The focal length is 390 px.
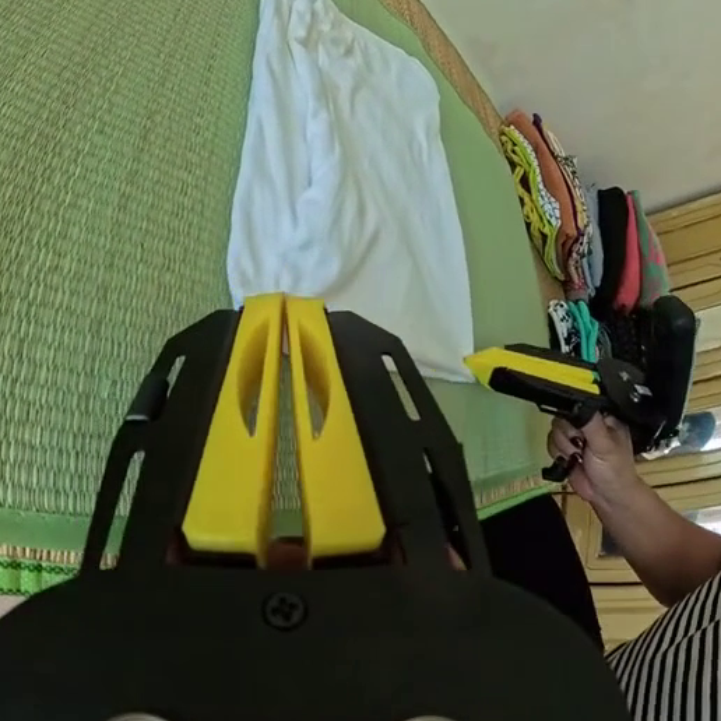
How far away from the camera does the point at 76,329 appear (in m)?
0.132

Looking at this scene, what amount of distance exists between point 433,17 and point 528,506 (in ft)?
3.507

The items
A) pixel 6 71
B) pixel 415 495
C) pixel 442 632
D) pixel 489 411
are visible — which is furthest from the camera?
pixel 489 411

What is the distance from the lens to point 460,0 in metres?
0.694

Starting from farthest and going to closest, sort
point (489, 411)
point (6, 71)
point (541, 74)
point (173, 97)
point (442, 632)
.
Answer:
point (541, 74)
point (489, 411)
point (173, 97)
point (6, 71)
point (442, 632)

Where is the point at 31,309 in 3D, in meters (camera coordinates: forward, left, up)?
(0.118, 0.129, 0.017)

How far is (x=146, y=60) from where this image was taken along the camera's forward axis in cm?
16.9

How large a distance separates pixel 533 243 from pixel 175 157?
101.0 centimetres

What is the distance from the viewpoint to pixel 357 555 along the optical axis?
0.217 feet

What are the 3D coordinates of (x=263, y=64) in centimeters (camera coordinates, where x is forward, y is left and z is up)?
(24.1, 6.6, 22.6)

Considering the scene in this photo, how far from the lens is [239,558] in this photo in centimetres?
6.2

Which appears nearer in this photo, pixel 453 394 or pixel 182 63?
pixel 182 63

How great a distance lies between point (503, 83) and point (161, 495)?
128.2 centimetres

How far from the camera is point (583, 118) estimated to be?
103.9cm

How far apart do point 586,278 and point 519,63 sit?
2.309 feet

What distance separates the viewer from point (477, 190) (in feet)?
2.000

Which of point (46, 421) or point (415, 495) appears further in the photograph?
point (46, 421)

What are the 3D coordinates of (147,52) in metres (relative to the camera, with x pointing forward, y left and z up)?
(0.170, 0.125, 0.191)

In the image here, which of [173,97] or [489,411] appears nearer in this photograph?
[173,97]

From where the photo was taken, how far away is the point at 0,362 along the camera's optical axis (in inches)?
4.19

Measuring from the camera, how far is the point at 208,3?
8.37 inches

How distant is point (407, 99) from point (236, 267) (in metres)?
0.400

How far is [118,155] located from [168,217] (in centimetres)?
4.3
